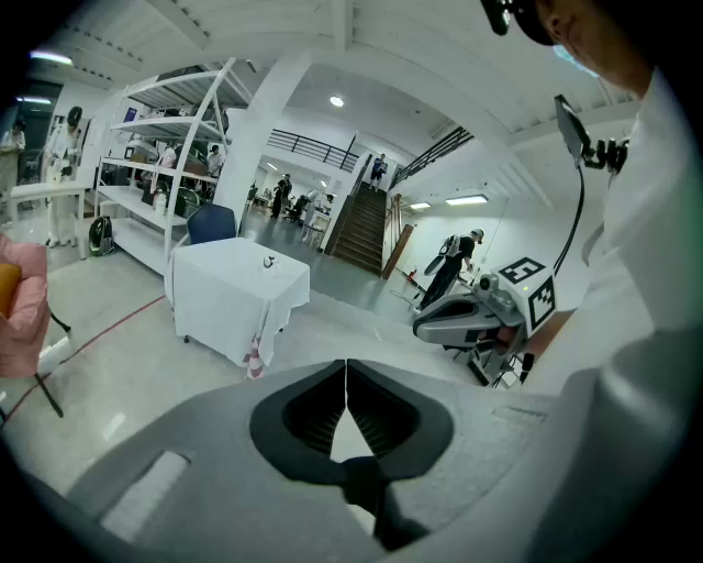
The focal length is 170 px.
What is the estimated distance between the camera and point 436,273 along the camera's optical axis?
2613 millimetres

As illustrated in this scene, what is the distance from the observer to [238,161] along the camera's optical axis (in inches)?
45.50

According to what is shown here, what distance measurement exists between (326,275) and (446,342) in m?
2.394

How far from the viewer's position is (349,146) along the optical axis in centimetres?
527.8

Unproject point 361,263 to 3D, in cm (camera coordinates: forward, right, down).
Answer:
(369.2, 23.8, -38.1)

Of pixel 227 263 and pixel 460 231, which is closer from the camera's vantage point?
pixel 227 263

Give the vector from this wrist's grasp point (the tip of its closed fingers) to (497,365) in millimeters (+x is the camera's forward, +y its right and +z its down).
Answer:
(62, 196, 66)

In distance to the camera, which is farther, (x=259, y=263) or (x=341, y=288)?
(x=341, y=288)

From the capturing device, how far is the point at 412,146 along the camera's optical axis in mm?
5198

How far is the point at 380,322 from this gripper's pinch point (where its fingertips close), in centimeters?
182.5

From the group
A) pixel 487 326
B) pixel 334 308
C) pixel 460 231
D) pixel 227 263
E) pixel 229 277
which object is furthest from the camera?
pixel 460 231

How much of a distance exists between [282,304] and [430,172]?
3.977 m

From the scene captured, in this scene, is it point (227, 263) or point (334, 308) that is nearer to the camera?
point (227, 263)

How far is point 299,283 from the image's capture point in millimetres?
1031

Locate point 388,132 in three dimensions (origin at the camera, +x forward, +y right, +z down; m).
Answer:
(4.998, 1.407, -5.634)

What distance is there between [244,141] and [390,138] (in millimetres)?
6283

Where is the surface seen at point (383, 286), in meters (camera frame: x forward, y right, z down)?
(3.119, 0.622, 0.118)

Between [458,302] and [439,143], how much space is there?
486.1 centimetres

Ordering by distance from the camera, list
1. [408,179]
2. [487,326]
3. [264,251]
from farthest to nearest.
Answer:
[408,179] → [264,251] → [487,326]

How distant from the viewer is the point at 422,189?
396.5 centimetres

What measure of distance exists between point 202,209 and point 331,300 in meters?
1.558

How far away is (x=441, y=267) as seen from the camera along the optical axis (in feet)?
8.159

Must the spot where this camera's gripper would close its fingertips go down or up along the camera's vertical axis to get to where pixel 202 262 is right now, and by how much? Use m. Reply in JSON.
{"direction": "up", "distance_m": 0.144}

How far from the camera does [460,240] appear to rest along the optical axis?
88.92 inches

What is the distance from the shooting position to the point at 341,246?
369.8 cm

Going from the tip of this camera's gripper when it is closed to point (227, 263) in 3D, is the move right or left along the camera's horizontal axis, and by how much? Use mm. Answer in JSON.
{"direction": "left", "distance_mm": 677}

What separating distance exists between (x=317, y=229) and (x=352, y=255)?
950 mm
